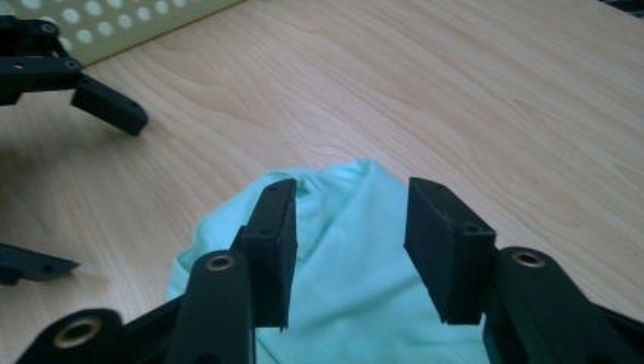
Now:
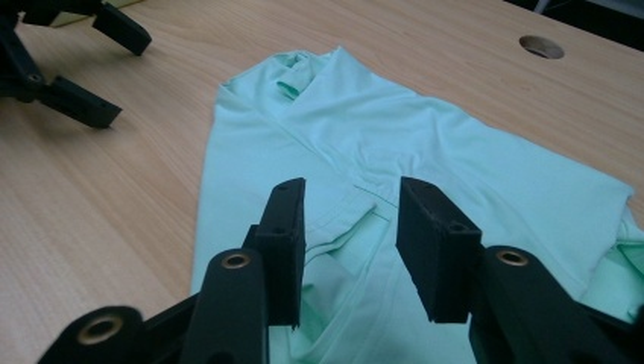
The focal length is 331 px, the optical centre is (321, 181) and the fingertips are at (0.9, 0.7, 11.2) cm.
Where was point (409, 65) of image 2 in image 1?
[519, 170]
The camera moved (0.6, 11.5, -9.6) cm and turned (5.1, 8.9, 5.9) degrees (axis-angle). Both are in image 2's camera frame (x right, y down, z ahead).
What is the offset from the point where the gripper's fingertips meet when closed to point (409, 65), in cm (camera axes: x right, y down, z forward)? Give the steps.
In image 1: (519, 170)
Lens distortion: small
Corrected for the turn = (519, 170) rotated by (-5.1, -8.9, -5.9) degrees = (454, 183)
Parallax in y = 183 - 65 = 118 px
Pixels from centre = 183 - 181 = 2 px
Depth = (focal length * move down - pixels from centre * move ahead) / parallax = (331 * 11.5 - 2 * (-9.6)) / 118 = (3806.5 - (-19.2)) / 118 = 3825.7 / 118 = 32.4 cm
Right of the camera = (x - centre x) * depth / focal length = (409 - 321) * 32.4 / 331 = 8.6 cm
Down from the camera = (y - centre y) * depth / focal length = (65 - 181) * 32.4 / 331 = -11.4 cm
From the fingertips = (right, down, depth) - fingertips = (8.6, -11.4, 32.4) - (0.9, 0.7, 11.2) = (7.7, -12.1, 21.2) cm
Between the fingers? no
